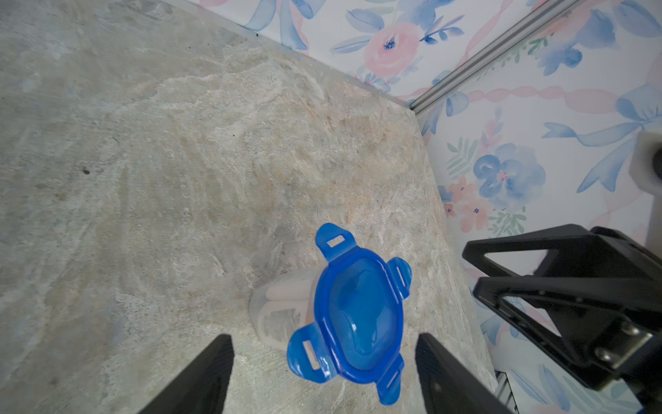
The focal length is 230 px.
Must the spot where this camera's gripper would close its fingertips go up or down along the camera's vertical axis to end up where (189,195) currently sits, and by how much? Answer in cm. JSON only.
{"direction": "up", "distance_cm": 6.5}

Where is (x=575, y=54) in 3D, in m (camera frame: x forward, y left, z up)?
(0.476, -0.512, 0.301)

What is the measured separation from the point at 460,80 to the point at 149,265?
75.4 cm

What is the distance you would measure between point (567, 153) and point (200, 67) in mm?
699

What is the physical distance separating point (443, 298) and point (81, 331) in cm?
55.4

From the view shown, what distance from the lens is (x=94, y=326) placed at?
7.15 inches

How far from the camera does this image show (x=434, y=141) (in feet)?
2.262

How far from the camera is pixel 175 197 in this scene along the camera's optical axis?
0.791 feet

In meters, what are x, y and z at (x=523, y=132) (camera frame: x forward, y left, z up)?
(0.541, -0.460, 0.172)

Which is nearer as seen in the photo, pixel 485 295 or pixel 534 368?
pixel 485 295

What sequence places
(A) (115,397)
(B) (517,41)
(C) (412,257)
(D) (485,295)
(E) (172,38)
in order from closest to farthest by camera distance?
(D) (485,295)
(A) (115,397)
(E) (172,38)
(C) (412,257)
(B) (517,41)

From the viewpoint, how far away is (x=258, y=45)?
14.45 inches

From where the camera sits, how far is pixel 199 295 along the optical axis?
0.756 ft

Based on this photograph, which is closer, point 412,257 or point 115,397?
point 115,397

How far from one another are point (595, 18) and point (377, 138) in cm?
46.6

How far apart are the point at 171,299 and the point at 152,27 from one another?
29.3 centimetres

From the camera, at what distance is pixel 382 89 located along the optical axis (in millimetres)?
615

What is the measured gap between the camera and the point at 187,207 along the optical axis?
246 millimetres

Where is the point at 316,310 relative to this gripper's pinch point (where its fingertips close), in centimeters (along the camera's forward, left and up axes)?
(5.3, 0.6, -0.9)

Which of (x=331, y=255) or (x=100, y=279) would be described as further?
(x=100, y=279)

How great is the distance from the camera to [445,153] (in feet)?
2.192

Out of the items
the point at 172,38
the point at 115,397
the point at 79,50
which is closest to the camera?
the point at 115,397

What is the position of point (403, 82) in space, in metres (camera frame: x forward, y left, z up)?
(0.611, -0.203, 0.316)

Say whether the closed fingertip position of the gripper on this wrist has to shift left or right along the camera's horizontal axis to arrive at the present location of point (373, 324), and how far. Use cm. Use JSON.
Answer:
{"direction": "right", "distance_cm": 3.5}

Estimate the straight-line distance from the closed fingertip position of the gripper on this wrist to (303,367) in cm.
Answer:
6.1

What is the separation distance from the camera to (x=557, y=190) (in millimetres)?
501

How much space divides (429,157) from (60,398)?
78.6 cm
